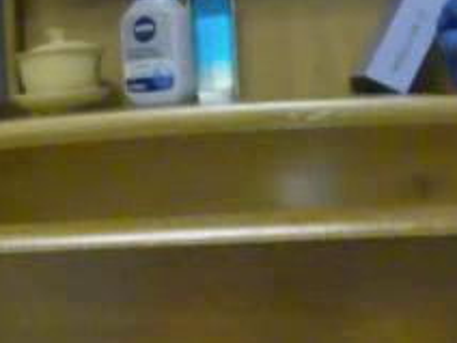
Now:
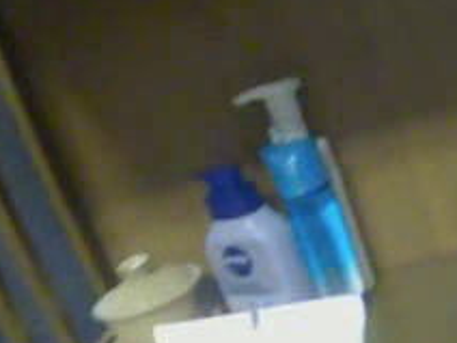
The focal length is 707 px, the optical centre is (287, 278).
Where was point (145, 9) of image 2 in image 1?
out of view
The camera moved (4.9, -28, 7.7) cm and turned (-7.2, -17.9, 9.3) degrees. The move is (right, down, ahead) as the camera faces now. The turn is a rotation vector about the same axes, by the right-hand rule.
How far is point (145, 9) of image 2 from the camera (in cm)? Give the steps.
Match in image 1: out of view, so can't triangulate
Depth by eye ~ 47.9 cm
